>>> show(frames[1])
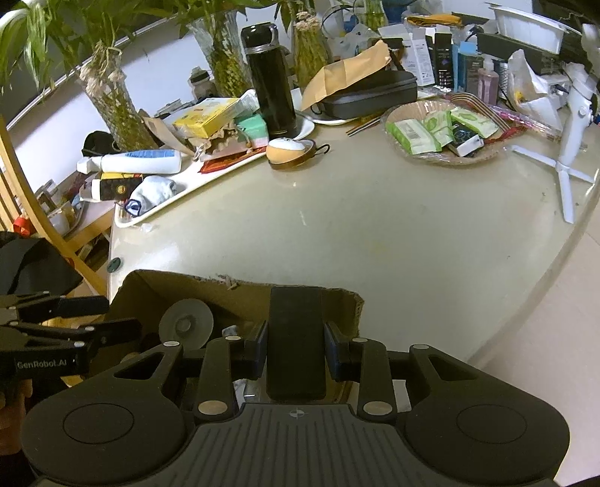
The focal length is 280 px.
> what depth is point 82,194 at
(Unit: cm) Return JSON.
{"result_cm": 42.6}
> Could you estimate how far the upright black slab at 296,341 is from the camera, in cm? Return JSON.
{"result_cm": 12.9}
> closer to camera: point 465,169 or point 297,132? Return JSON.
{"result": "point 465,169"}
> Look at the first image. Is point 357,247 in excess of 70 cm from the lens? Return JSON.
{"result": false}
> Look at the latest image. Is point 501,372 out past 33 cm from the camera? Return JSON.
{"result": false}
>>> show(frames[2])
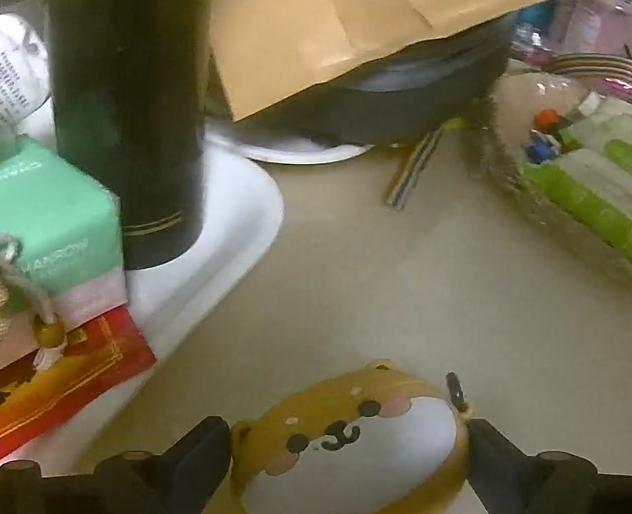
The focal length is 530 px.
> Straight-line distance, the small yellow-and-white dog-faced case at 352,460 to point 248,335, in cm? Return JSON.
{"result_cm": 10.1}
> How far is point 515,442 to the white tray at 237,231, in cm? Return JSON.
{"result_cm": 14.7}
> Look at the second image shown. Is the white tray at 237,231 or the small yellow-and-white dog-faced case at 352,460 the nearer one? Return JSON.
{"result": "small yellow-and-white dog-faced case"}
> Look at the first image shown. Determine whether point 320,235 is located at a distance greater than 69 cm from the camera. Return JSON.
{"result": false}
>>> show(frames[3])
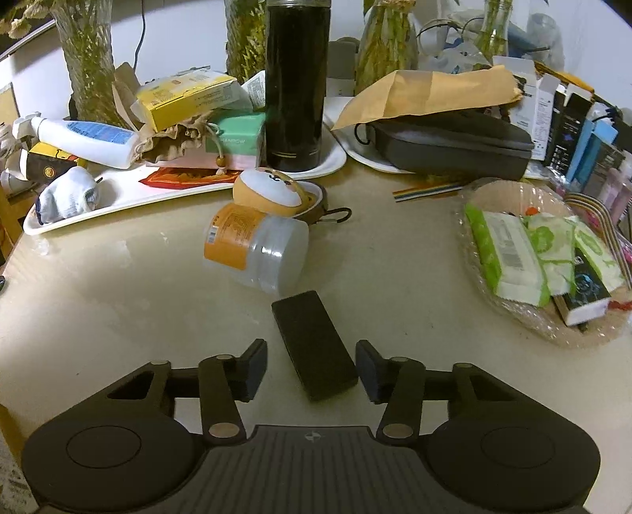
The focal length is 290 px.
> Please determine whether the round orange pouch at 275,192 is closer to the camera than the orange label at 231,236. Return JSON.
{"result": false}
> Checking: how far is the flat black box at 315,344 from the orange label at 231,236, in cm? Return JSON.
{"result_cm": 8.4}
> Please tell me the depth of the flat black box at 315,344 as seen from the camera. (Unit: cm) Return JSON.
{"result_cm": 17.1}
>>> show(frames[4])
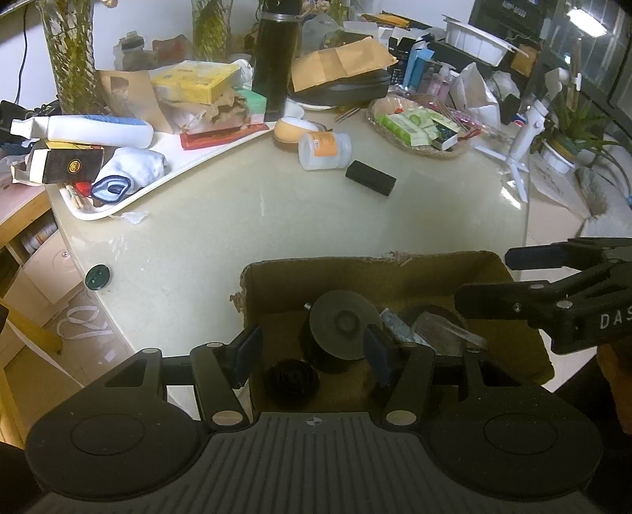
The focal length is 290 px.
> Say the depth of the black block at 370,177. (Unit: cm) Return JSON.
{"result_cm": 39.0}
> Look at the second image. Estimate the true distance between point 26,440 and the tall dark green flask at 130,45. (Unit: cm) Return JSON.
{"result_cm": 13.6}
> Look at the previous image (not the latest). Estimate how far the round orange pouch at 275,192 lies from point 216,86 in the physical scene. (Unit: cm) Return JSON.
{"result_cm": 14.7}
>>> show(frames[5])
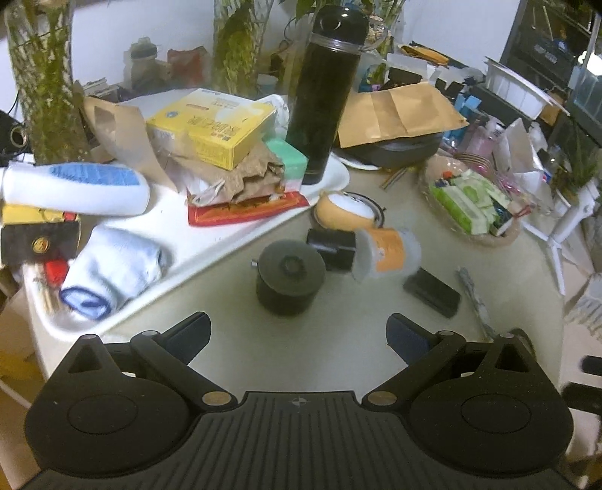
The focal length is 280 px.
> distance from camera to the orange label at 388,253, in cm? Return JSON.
{"result_cm": 25.5}
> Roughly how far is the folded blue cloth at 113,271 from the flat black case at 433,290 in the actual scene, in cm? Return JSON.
{"result_cm": 31.4}
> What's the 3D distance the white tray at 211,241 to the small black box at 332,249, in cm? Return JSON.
{"result_cm": 12.3}
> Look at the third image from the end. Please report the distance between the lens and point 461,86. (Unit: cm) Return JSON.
{"result_cm": 23.8}
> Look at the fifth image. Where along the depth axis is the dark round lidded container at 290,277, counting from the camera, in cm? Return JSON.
{"result_cm": 22.9}
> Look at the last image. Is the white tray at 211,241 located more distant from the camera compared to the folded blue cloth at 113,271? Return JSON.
{"result": true}
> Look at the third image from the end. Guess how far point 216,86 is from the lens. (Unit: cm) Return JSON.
{"result_cm": 24.8}
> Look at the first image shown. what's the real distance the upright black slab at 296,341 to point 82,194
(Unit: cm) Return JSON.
{"result_cm": 54.3}
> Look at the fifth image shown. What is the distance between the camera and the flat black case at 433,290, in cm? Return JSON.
{"result_cm": 28.1}
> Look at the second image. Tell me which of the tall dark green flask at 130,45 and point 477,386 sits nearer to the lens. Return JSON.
{"result": "tall dark green flask at 130,45"}
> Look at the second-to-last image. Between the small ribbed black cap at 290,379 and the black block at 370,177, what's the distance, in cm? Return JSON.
{"result_cm": 29.1}
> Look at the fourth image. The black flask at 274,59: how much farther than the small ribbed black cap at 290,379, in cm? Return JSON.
{"result_cm": 18.0}
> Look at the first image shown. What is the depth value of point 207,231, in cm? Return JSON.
{"result_cm": 39.4}
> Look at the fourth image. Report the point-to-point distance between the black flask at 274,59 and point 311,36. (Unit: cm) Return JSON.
{"result_cm": 34.7}
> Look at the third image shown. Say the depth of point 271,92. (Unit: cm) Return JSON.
{"result_cm": 26.4}
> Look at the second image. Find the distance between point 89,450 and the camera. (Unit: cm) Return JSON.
{"result_cm": 16.2}
